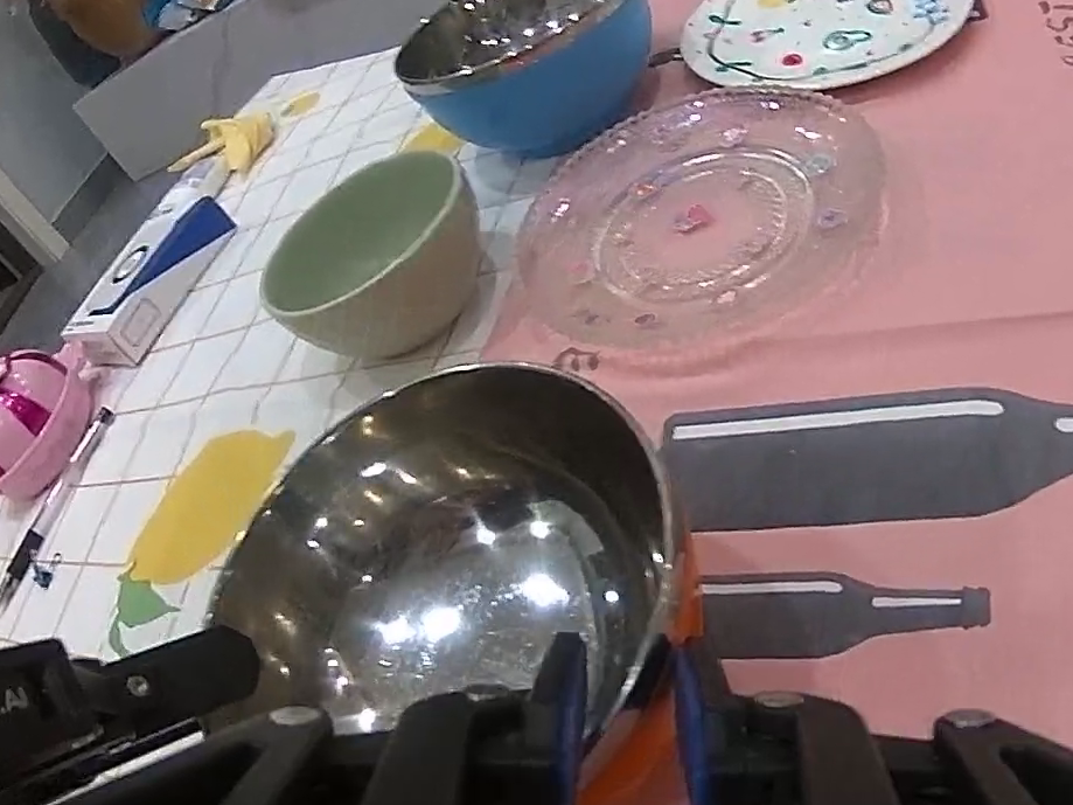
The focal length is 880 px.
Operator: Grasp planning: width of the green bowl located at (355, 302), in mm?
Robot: Approximately 85 millimetres
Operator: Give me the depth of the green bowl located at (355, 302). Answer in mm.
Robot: Approximately 298 millimetres
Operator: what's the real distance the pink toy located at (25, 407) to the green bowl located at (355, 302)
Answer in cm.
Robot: Approximately 25.5 centimetres
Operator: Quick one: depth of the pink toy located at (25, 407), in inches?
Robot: Approximately 15.6 inches
